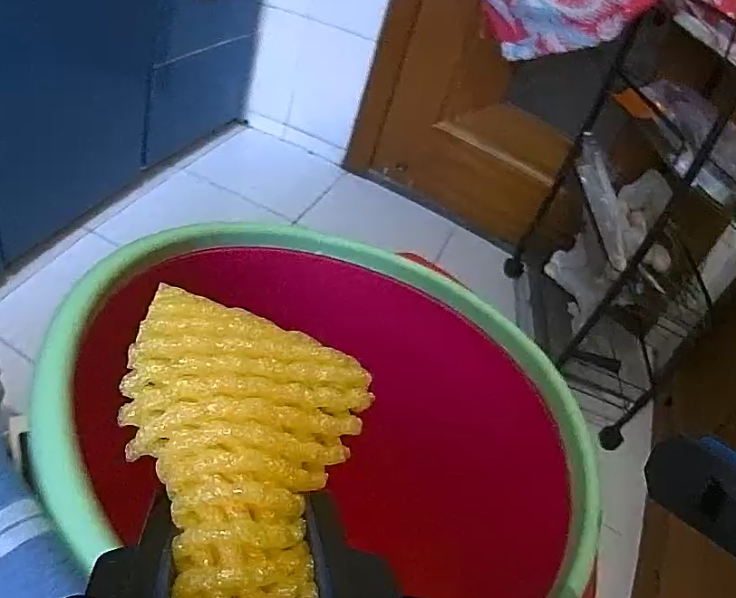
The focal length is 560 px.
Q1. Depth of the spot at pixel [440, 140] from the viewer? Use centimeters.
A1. approximately 126.6 cm

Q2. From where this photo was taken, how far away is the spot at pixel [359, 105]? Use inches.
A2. approximately 50.9 in

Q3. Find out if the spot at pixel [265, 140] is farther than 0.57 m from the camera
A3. yes

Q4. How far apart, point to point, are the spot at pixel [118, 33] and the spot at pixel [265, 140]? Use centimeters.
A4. approximately 60.1 cm

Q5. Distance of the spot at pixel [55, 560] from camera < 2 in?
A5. no

